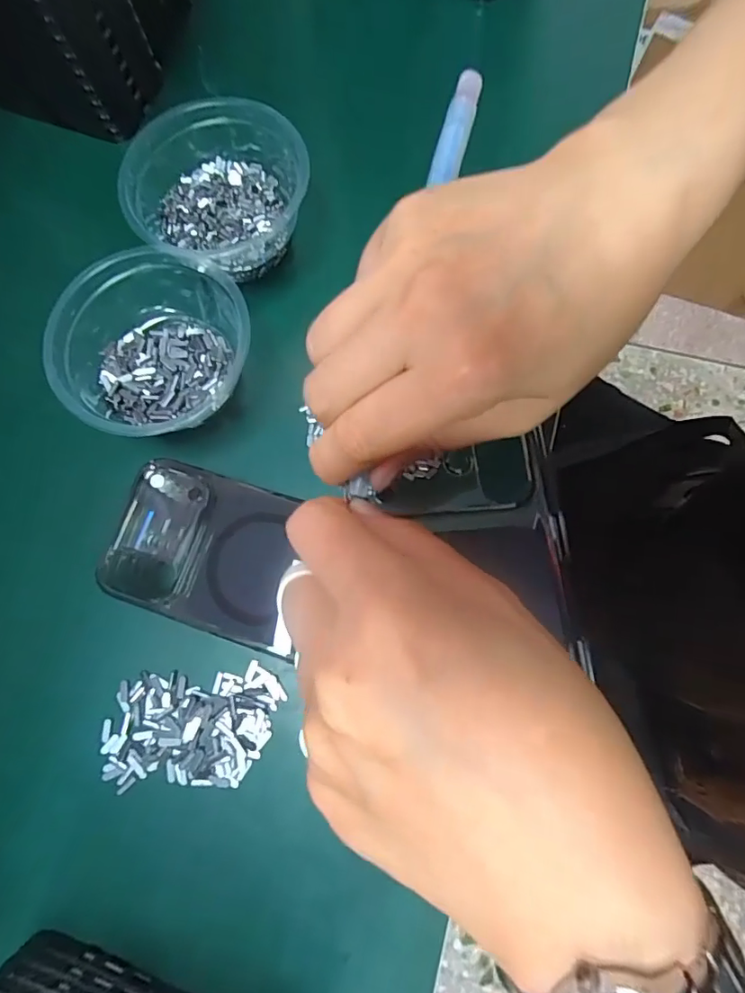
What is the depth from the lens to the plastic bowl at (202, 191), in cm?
32.6
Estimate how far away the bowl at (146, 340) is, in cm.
30.5
